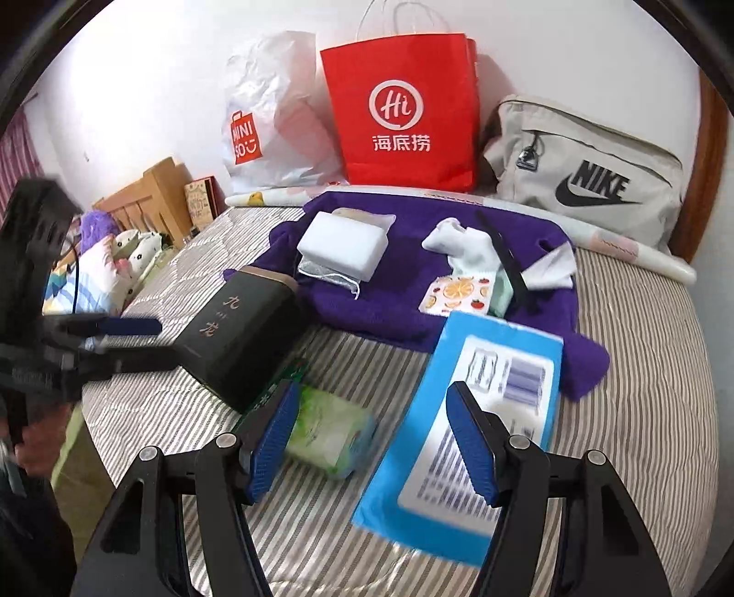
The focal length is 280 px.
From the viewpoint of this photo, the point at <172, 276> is 40.7 cm away.
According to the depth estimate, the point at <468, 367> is 16.5 cm from the camera.
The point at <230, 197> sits 51.7 cm from the camera.
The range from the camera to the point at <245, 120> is 37.9 cm.
